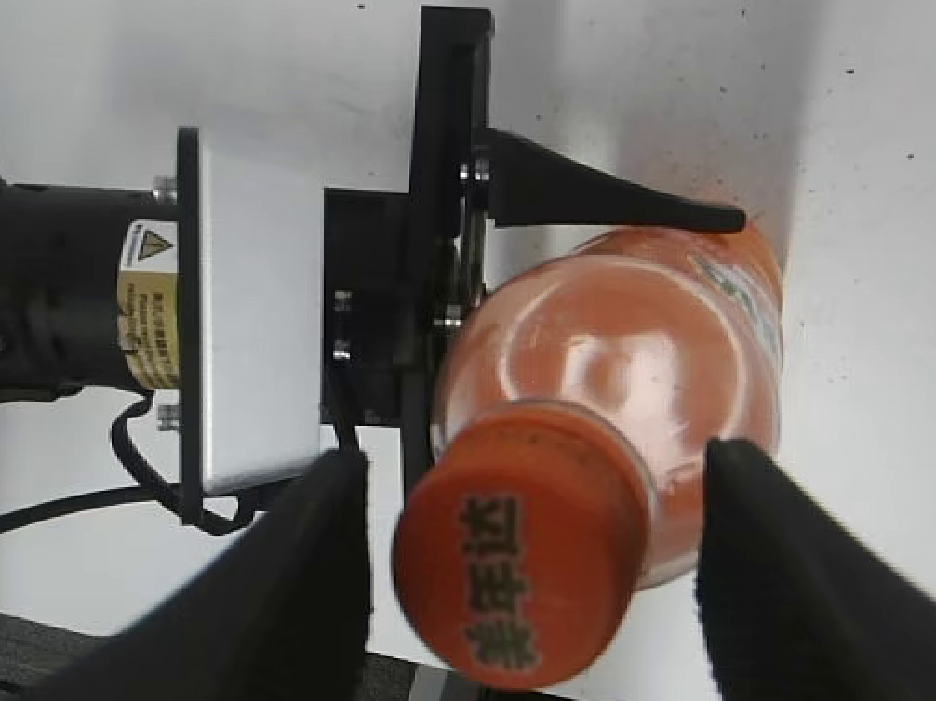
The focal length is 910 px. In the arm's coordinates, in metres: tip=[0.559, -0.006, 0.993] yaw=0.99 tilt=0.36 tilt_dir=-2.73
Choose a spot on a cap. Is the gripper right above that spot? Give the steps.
Cap: at (533, 547)
Spot straight below the gripper: (537, 510)
Gap right in the picture ~ 0.005 m
Gap up in the picture ~ 0.005 m, after correcting for the viewing angle (in raw pixels, the point is below the landing spot)
Picture right, in the arm's axes = (cos(yaw), sin(yaw)) = (cos(0.99), sin(0.99)) = (0.549, 0.836)
Picture up, in the arm's axes = (-sin(yaw), cos(yaw)) = (-0.836, 0.549)
Move = gap right * picture right + gap up * picture up = 0.005 * (0.549, 0.836) + 0.005 * (-0.836, 0.549) = (-0.001, 0.007) m
New position = tip + move = (0.559, -0.006) + (-0.001, 0.007) = (0.558, 0.001) m
Length of the move = sqrt((-0.001)**2 + 0.007**2) = 0.007 m
Lined up (within 0.02 m)? 0.007 < 0.02, so yes
